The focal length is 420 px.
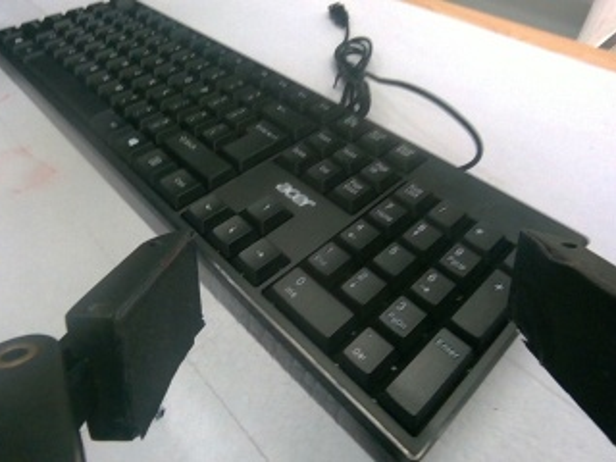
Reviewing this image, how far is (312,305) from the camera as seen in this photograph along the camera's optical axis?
0.518 ft

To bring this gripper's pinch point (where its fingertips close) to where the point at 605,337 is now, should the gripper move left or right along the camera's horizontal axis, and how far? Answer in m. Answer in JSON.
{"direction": "right", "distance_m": 0.039}

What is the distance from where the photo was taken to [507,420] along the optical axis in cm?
14.7

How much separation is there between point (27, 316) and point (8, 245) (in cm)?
4.9

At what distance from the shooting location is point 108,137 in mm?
236

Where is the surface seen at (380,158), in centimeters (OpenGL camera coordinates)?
(3.9, 3.9, -22.3)

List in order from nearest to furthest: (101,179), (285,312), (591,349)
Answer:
(591,349), (285,312), (101,179)

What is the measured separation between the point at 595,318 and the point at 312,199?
0.468 ft

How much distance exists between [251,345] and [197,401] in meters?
0.028

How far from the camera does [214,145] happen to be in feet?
0.747

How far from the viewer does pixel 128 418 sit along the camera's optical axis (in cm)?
6.8

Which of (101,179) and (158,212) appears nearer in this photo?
(158,212)

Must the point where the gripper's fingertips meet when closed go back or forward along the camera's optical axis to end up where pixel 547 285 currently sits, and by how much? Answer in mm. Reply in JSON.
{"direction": "back", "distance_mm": 29}

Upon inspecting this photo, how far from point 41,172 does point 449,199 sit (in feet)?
0.744

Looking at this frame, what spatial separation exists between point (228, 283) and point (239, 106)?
0.427ft

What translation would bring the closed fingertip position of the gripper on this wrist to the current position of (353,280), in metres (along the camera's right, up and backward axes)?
(0.007, -0.013, -0.053)

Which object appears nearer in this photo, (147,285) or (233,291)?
(147,285)

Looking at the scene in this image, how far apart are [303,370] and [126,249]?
10.6 cm

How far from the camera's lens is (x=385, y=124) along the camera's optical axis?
279 mm

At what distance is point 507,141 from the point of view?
0.880 feet

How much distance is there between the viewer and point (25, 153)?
257 millimetres

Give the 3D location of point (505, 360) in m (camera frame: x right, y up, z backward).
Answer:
(0.078, -0.051, -0.162)

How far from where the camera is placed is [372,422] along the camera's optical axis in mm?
134

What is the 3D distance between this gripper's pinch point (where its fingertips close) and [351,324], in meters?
0.051

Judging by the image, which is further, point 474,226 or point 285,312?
point 474,226

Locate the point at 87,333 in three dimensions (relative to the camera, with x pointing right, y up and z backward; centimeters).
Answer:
(-3.4, -1.6, -6.6)

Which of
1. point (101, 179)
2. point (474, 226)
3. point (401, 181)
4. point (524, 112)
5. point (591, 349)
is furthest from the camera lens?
point (524, 112)
